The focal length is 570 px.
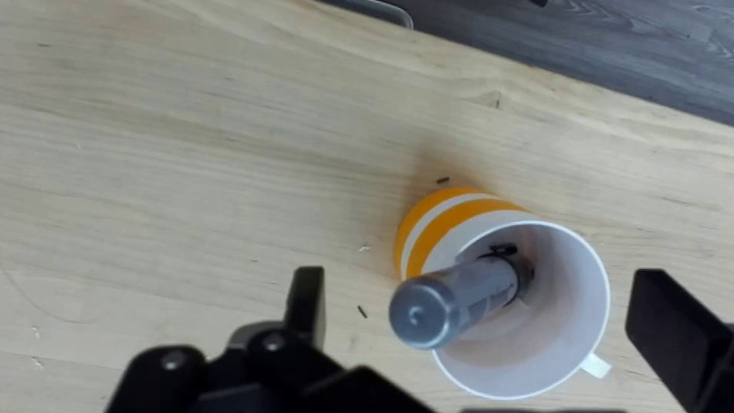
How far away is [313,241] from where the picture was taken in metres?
0.279

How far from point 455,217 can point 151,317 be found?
156mm

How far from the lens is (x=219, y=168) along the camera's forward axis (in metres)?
0.265

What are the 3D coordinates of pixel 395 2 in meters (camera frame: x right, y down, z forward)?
(0.057, -0.402, 1.137)

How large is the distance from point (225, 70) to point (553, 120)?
6.27 inches

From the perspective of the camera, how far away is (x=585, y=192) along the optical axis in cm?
29.5

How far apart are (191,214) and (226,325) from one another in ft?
0.193

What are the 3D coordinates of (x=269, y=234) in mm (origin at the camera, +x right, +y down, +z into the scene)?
(-47, 14, 275)

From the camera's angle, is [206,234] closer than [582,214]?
Yes

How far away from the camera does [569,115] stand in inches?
11.21

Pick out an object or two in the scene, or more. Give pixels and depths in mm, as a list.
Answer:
- bowl (451, 229): 225 mm
- pen (478, 291): 176 mm
- counter (108, 144): 255 mm

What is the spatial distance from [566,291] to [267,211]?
14.2 cm

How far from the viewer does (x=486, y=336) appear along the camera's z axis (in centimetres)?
26.4

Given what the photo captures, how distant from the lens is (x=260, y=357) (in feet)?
0.355

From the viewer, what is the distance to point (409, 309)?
0.154 metres

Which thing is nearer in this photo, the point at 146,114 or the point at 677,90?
the point at 146,114

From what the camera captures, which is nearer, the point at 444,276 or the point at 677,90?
the point at 444,276

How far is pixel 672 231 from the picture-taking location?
30.8 centimetres
